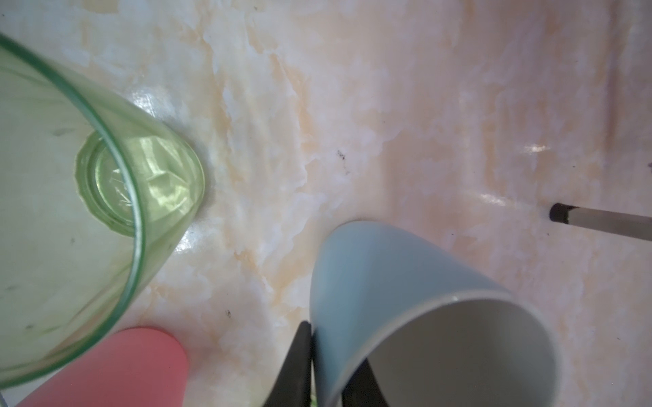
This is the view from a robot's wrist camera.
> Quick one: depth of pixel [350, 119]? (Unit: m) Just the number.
0.152
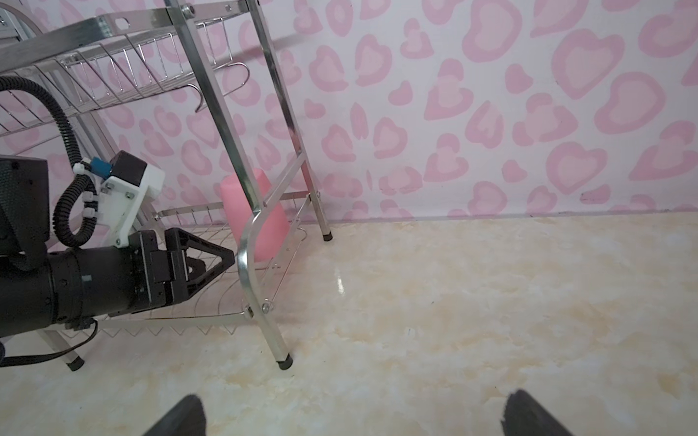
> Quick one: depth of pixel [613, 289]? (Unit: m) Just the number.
0.353
